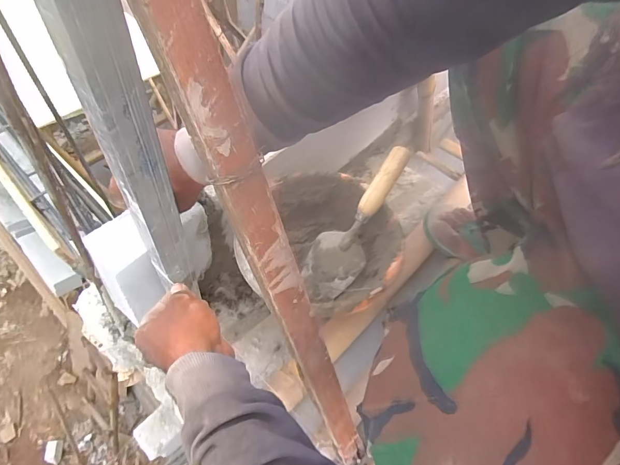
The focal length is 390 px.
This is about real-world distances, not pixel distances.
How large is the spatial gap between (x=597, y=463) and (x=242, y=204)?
0.24m

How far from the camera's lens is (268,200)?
305 millimetres

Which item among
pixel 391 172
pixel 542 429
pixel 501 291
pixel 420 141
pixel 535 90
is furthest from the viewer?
pixel 420 141

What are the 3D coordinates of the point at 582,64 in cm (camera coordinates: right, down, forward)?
(29.5, -18.3, 44.2)

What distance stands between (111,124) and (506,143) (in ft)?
1.48

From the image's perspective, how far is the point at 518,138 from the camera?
471 millimetres

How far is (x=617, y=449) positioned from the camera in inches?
7.06

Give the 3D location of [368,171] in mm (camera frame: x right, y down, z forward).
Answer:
(133, -142, 906)

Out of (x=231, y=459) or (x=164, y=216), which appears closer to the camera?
(x=231, y=459)

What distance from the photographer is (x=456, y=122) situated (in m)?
0.57

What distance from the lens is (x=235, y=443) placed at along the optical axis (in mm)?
276

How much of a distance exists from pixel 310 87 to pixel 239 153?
9.1cm

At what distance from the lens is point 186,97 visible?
0.776ft

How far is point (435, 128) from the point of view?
1.36 meters

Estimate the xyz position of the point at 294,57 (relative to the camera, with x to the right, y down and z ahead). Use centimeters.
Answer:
(-1.3, -13.9, 30.6)

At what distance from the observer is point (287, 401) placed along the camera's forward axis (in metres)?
0.57

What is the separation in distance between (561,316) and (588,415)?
0.157ft

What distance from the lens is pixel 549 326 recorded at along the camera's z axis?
0.667 ft

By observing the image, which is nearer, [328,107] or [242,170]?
[242,170]

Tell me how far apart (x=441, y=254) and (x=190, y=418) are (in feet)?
1.95

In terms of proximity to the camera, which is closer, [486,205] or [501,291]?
[501,291]

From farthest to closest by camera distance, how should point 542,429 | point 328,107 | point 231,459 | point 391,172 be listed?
point 391,172, point 328,107, point 231,459, point 542,429

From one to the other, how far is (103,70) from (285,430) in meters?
0.29
